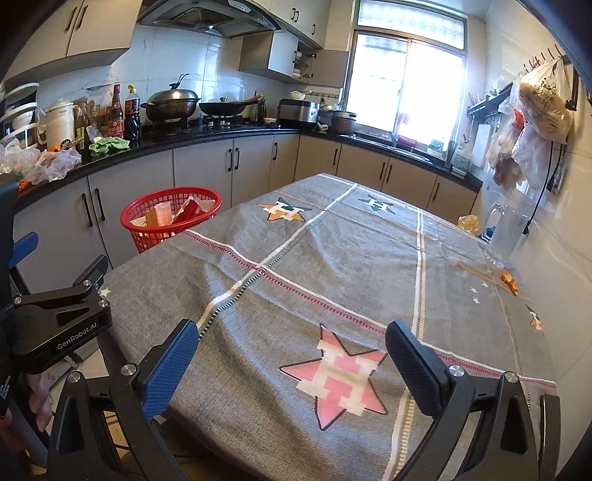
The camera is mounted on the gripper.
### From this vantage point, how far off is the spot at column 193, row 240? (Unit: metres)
0.306 metres

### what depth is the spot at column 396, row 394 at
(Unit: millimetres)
162 millimetres

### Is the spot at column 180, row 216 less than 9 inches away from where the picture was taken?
no

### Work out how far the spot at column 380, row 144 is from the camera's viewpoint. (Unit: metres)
1.755 metres

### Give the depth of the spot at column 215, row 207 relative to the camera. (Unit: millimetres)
385 millimetres

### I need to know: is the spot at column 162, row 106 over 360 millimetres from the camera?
yes

